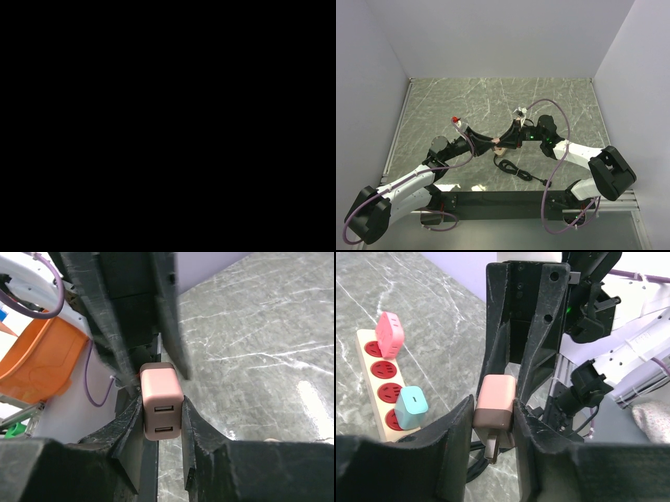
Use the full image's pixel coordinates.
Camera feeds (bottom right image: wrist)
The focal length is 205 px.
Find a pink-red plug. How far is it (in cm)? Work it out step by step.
Location: (390, 333)
Endpoints: (385, 311), (395, 358)
Apparent span = sqrt((395 - 385)^2 + (358 - 311)^2) = 48 px
Actual span: about 7.4 cm
Distance = focal length * actual span / apparent span = 205 * 7.4 / 48 = 31.6 cm
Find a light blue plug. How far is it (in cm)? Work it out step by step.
Location: (411, 407)
Endpoints: (404, 387), (417, 427)
Apparent span = sqrt((417 - 404)^2 + (427 - 387)^2) = 42 px
Actual span: about 5.7 cm
Distance = focal length * actual span / apparent span = 205 * 5.7 / 42 = 27.8 cm
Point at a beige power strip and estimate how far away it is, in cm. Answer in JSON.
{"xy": [363, 342], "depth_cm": 33.1}
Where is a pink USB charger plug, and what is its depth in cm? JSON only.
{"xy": [496, 398], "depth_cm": 14.1}
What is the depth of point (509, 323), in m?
0.180
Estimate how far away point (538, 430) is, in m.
0.086
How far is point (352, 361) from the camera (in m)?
0.331
